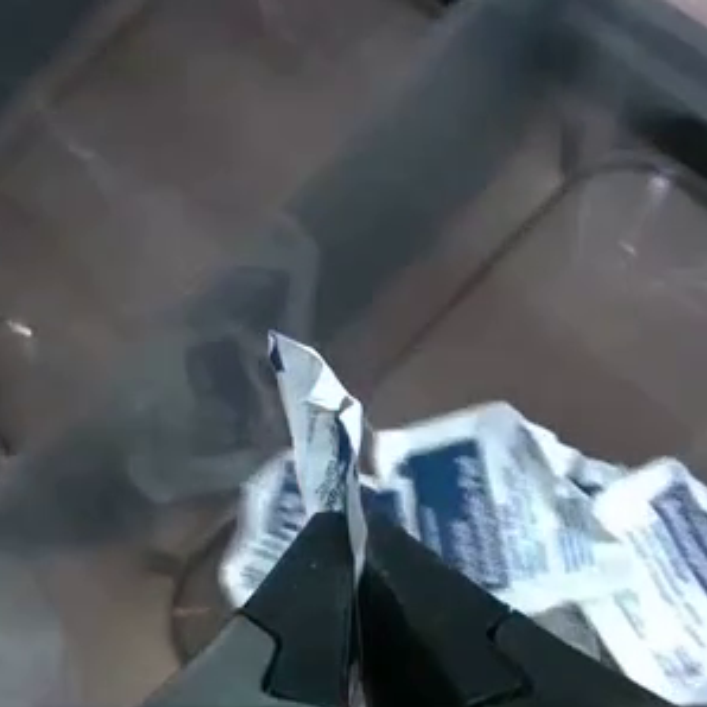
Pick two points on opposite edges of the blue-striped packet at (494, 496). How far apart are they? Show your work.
Real size ~ 4.8 cm
Edges: (456, 413), (545, 609)
Size in the image = sqrt((545 - 456)**2 + (609 - 413)**2) = 215 px
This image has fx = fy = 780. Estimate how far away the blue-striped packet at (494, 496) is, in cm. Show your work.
Depth = focal length * real size / size in the image = 780 * 4.8 / 215 = 17.4 cm
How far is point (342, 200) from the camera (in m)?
0.211
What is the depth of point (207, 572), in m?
0.196
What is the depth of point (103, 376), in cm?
21.7
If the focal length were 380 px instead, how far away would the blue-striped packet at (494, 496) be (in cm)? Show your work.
Depth = focal length * real size / size in the image = 380 * 4.8 / 215 = 8.5 cm
